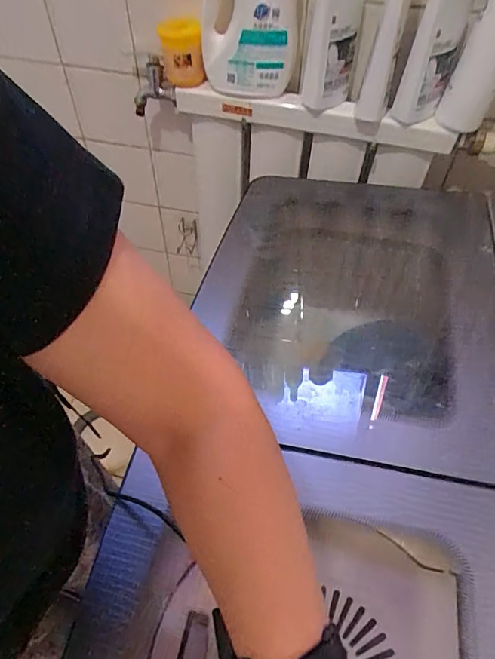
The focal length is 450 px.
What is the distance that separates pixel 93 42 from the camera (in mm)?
933

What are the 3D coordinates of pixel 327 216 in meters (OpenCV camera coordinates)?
(0.155, -0.221, 0.878)

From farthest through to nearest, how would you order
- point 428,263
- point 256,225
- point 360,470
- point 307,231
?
point 256,225 > point 307,231 > point 428,263 > point 360,470

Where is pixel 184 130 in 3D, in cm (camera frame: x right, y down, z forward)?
(-13.5, -42.7, 96.8)

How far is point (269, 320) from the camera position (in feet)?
4.197

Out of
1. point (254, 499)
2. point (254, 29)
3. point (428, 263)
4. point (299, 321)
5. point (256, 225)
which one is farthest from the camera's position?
point (299, 321)

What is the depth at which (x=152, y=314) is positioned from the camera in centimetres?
24.0

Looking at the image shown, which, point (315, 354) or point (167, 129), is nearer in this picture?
point (167, 129)

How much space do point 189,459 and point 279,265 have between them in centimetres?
87.7

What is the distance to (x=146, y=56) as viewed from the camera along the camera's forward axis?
2.869ft

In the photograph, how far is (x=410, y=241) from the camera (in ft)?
2.723

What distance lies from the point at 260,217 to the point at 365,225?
284mm

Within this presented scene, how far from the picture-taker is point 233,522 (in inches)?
10.52

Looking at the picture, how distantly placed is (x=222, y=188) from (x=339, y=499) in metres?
0.800

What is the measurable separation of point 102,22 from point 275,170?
443 millimetres

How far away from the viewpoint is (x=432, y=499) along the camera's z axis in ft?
1.492

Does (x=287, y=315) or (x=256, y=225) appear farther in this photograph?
(x=287, y=315)

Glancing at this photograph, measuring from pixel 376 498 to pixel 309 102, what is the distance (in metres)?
0.718

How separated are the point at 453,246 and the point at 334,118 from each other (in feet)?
1.034

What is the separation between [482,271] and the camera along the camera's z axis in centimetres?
83.0

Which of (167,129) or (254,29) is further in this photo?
(167,129)

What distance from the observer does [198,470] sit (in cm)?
27.1

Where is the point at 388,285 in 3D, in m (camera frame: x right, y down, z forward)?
(0.304, -0.095, 0.969)
